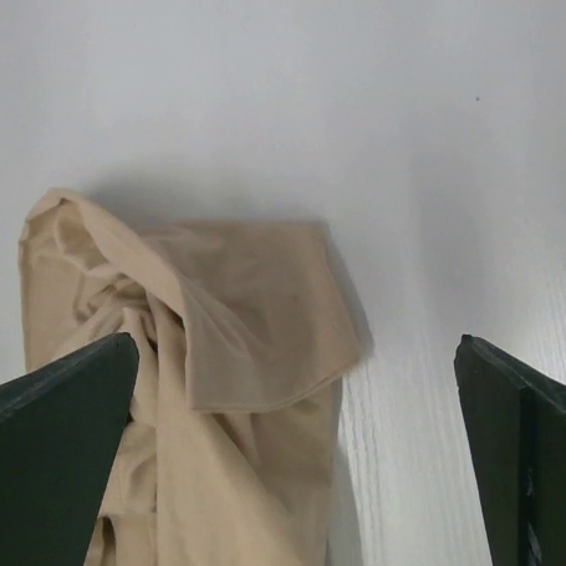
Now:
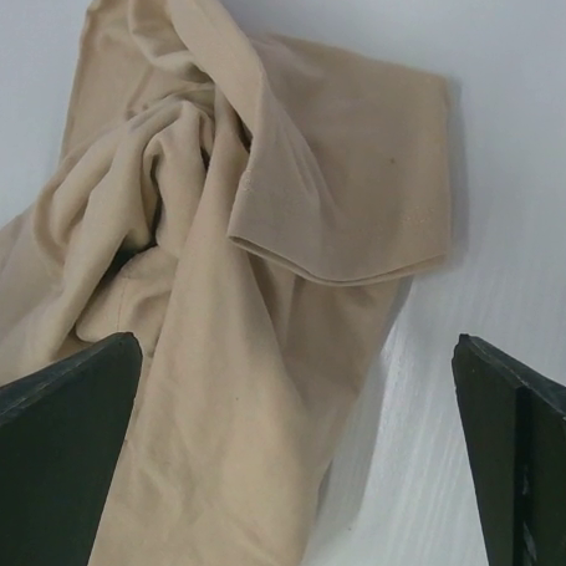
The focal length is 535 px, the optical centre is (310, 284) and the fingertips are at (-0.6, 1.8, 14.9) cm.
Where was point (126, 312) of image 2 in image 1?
[124, 484]
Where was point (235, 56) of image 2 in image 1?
[153, 266]
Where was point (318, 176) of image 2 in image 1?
[242, 328]
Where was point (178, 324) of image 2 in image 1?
[169, 477]
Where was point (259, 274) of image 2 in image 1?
[221, 420]
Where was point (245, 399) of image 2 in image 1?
[240, 522]
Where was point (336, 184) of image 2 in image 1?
[258, 328]
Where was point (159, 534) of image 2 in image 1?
out of view
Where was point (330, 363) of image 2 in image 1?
[299, 467]
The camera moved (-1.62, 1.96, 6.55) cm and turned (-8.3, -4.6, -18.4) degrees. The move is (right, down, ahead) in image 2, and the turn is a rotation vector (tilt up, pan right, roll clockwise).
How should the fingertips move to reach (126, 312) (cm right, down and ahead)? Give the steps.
In image 1: (124, 484)
Lens distortion: small
With the camera's turn undone = (124, 484) rotated by (8.3, 4.6, 18.4) degrees = (138, 340)
Shift in y = 340 - 312 = 28 px
Pixels from centre = 340 - 284 = 56 px
Depth = (focal length * move down - pixels from centre * move ahead) / shift = (535 * 1.96 - 56 * 6.55) / 28 = (1048.6 - 366.8) / 28 = 681.8 / 28 = 24.3 cm
Right of the camera = (x - centre x) * depth / focal length = (126 - 310) * 24.3 / 535 = -8.4 cm
Down from the camera = (y - centre y) * depth / focal length = (312 - 284) * 24.3 / 535 = 1.3 cm
From the fingertips = (right, down, depth) - fingertips = (-8.4, 1.3, 24.3) - (-0.6, 1.8, 14.9) = (-7.8, -0.5, 9.4) cm
Between the fingers? no
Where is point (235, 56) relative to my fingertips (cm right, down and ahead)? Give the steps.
In image 1: (153, 266)
Lens distortion: small
With the camera's turn undone = (153, 266) rotated by (8.3, 4.6, 18.4) degrees = (221, 148)
Shift in y = 148 - 56 = 92 px
Pixels from centre = 148 - 284 = -136 px
Depth = (focal length * move down - pixels from centre * move ahead) / shift = (535 * 1.96 - (-136) * 6.55) / 92 = (1048.6 - (-890.8)) / 92 = 1939.4 / 92 = 21.1 cm
Right of the camera = (x - centre x) * depth / focal length = (235 - 310) * 21.1 / 535 = -3.0 cm
Down from the camera = (y - centre y) * depth / focal length = (56 - 284) * 21.1 / 535 = -9.0 cm
From the fingertips = (right, down, depth) - fingertips = (-3.0, -9.0, 21.1) - (-0.6, 1.8, 14.9) = (-2.4, -10.8, 6.2) cm
Between the fingers? no
